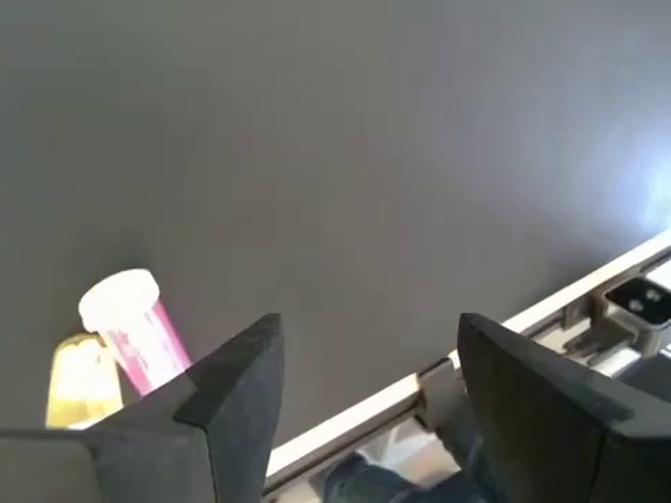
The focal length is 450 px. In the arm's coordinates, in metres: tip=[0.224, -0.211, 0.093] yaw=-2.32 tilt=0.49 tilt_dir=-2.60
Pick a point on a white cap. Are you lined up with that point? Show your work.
White cap: pixel (123, 295)
Where the gripper would land: (247, 210)
Error right in the picture ≈ -0.052 m
Error up in the picture ≈ -0.021 m
Picture right, in the arm's axes = (cos(yaw), sin(yaw)) = (cos(-2.32), sin(-2.32)) = (-0.681, -0.732)
Picture up, in the arm's axes = (-sin(yaw), cos(yaw)) = (0.732, -0.681)
Move = error right * picture right + error up * picture up = -0.052 * (-0.681, -0.732) + (-0.021) * (0.732, -0.681) = (0.020, 0.052) m
Target = tip + move = (0.224, -0.211) + (0.020, 0.052) = (0.244, -0.159) m
Distance to move = sqrt(0.020^2 + 0.052^2) = 0.056 m
Lined up (within 0.02 m)? 0.056 >= 0.02, so no
